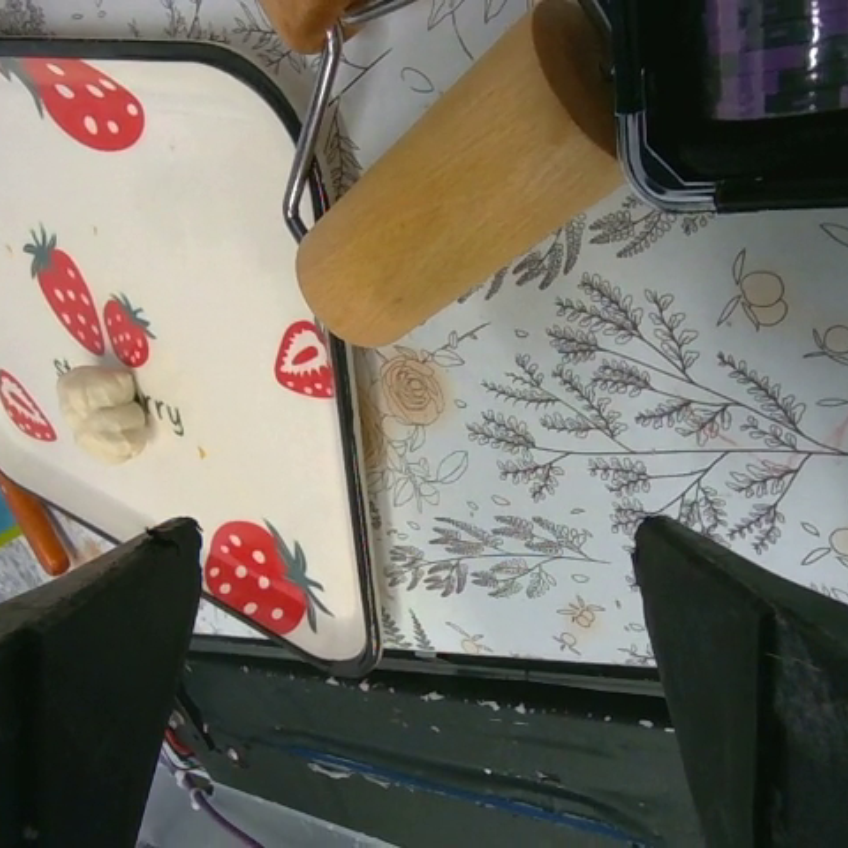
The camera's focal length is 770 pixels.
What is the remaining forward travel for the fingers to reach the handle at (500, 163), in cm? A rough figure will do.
6 cm
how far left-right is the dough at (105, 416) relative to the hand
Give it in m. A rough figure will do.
0.15 m left
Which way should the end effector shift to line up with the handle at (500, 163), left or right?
right
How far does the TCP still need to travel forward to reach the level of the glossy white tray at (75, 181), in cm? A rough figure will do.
21 cm
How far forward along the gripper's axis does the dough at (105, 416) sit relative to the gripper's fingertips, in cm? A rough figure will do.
15 cm
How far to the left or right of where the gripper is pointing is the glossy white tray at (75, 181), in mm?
146 mm left
